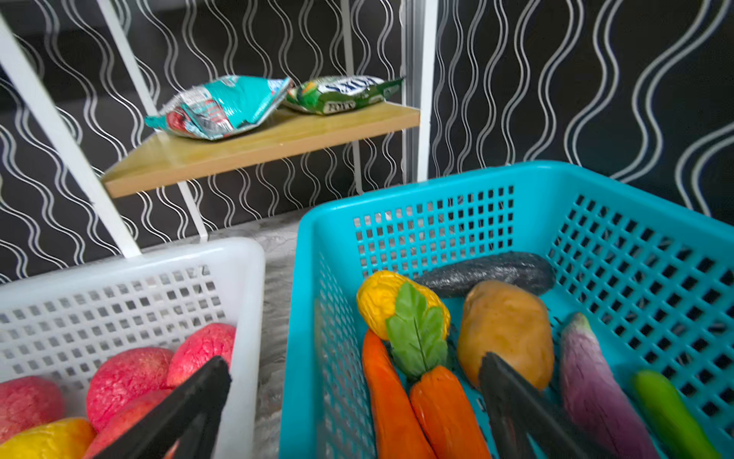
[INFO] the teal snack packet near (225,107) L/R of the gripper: Left.
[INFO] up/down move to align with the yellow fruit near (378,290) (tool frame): Down: 2.4 in.
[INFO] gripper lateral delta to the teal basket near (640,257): Right: 8.1 in.
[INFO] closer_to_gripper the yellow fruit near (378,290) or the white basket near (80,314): The yellow fruit.
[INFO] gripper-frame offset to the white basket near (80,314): Left: 8.3 in, down: 2.5 in and forward: 3.5 in.
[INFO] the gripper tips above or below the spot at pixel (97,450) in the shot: Above.
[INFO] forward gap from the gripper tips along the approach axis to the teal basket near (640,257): 3.5 in.
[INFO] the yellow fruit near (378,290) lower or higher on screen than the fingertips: Higher.
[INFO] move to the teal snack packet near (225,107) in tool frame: Left: 5.0 in, up: 2.7 in and forward: 8.6 in.
